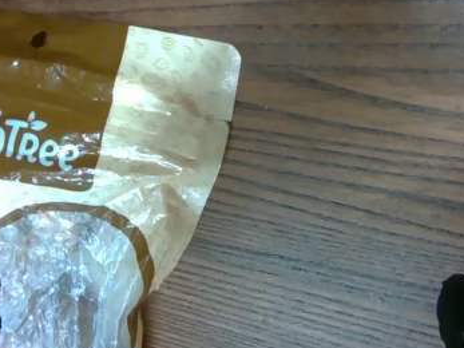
claw alignment to the packet at 55,117: Left by 0.07 m, up by 0.01 m.
fingertip approach offset of the packet at 55,117: 0.08 m.
